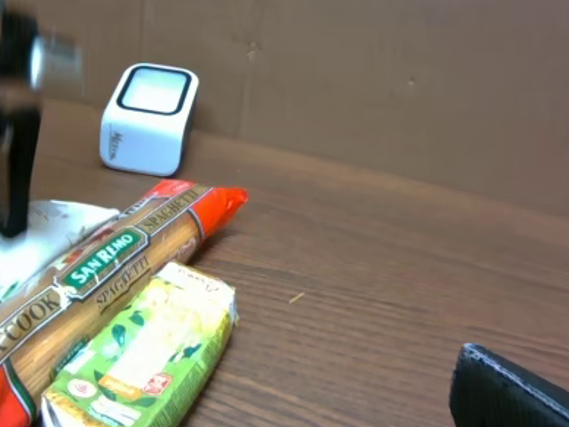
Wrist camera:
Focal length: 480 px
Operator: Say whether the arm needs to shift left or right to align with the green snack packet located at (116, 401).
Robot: Left.
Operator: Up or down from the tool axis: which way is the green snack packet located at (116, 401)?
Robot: Down.
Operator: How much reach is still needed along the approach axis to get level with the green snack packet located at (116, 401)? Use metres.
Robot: Approx. 0.104 metres.
